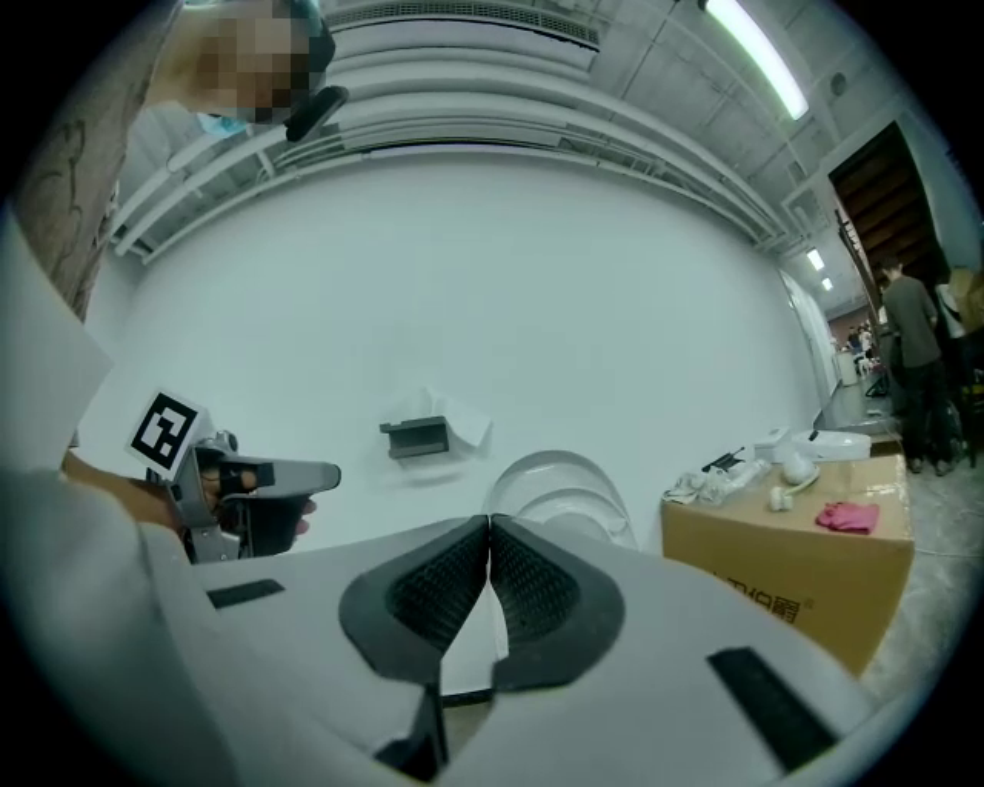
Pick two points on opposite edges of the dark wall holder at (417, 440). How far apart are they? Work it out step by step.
Physical size ≈ 16.9 cm
Opposite edges: (389, 441), (447, 433)
Size in pixels = √((447 - 389)² + (441 - 433)²) = 59 px
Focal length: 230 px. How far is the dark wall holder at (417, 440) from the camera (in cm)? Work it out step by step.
Distance = focal length · physical size / size in pixels = 230 · 16.9 / 59 = 65.9 cm
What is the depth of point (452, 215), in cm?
83.6
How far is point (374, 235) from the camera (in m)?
0.764
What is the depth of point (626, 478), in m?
0.734
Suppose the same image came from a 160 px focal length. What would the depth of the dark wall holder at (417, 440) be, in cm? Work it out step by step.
Distance = focal length · physical size / size in pixels = 160 · 16.9 / 59 = 45.8 cm
